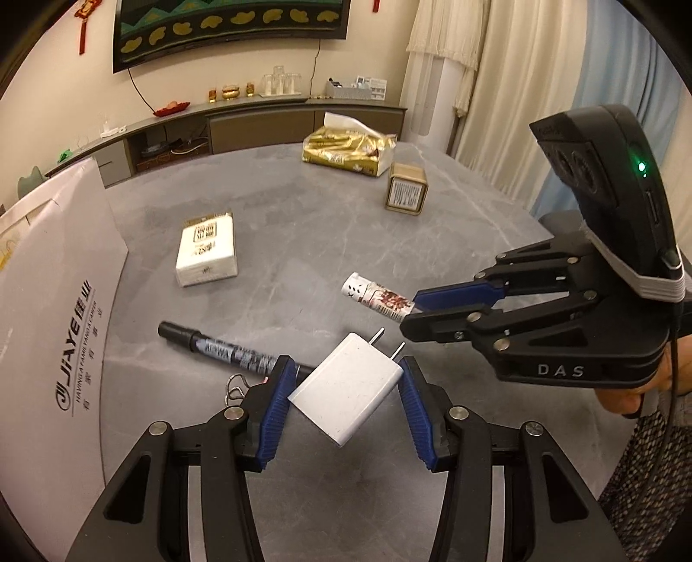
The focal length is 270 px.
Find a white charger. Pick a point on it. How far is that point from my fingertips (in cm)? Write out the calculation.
Where the fingertips would meet: at (345, 362), depth ~ 13.1 cm
White charger: at (354, 379), depth ~ 10.4 cm
Ahead = object depth - fingertip depth = 10.4 - 13.1 = -2.7 cm
Right of the fingertips ~ 0.4 cm
Down from the fingertips ~ 0.0 cm
Total distance = sqrt(ahead**2 + right**2 + down**2) = sqrt((-2.7)**2 + 0.4**2 + 0.0**2) = 2.7 cm
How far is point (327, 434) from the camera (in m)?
0.091
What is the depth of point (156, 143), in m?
1.144
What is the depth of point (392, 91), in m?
1.504
